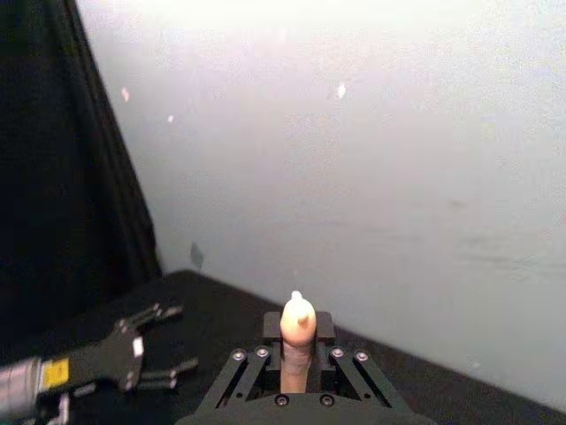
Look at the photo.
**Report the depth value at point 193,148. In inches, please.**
27.8 in

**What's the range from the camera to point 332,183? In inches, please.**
19.2 in

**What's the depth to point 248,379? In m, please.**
0.120 m

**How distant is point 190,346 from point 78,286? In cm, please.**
50.5 cm

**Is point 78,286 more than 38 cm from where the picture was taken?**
yes

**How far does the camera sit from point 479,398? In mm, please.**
390 mm

